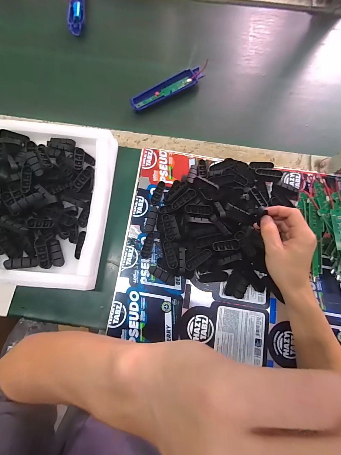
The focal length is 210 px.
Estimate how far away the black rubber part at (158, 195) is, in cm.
39.0
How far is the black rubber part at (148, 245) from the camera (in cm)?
36.9
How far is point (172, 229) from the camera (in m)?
0.35
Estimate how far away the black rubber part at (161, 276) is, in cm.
35.5
